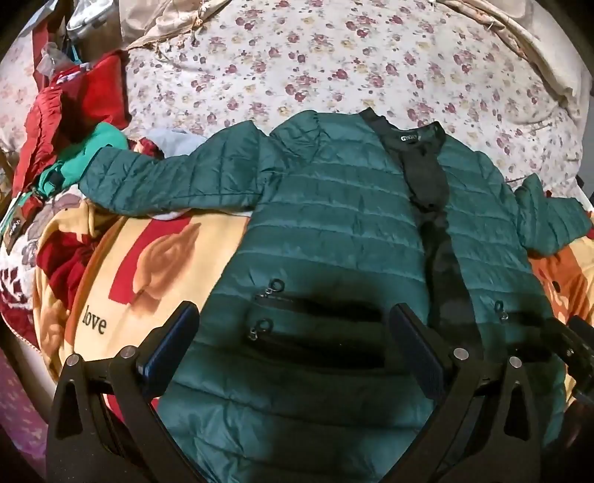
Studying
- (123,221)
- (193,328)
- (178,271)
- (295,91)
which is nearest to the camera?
(193,328)

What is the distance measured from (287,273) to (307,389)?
0.108 meters

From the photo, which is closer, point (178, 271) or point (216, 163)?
point (178, 271)

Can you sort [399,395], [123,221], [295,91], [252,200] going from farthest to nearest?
[295,91]
[123,221]
[252,200]
[399,395]

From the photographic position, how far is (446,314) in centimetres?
18.1

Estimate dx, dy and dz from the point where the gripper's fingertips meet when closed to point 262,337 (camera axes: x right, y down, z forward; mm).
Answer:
(-25, 41, 43)

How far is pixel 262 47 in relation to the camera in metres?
0.375

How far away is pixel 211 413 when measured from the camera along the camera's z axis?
0.418ft

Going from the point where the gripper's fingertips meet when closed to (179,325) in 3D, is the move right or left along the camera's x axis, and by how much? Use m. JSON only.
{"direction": "left", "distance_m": 0.048}

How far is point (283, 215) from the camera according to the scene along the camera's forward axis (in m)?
0.271

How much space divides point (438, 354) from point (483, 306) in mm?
188

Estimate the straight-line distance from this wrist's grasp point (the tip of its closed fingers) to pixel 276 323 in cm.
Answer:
6.2

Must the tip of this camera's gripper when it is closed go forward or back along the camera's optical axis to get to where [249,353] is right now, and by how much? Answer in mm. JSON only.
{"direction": "forward", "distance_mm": 33}

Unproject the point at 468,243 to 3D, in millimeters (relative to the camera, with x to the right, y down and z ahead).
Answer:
(236, 0, 244)

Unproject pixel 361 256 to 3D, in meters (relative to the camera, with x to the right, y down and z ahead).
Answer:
(0.068, 0.013, 0.228)

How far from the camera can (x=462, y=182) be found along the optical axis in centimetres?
31.3

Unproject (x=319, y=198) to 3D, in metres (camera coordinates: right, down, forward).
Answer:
(0.033, -0.058, 0.290)

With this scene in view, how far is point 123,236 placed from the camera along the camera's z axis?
301 millimetres

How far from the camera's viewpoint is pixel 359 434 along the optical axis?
113 mm

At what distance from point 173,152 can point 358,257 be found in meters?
0.415

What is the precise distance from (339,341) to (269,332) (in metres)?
0.057

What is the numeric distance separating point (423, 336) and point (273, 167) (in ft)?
0.942

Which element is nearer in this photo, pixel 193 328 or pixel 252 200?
pixel 193 328

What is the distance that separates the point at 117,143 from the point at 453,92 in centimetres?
77.5

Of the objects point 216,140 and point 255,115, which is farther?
point 255,115

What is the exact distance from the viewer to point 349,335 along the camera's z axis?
17.1 centimetres

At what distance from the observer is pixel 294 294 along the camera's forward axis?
0.653ft
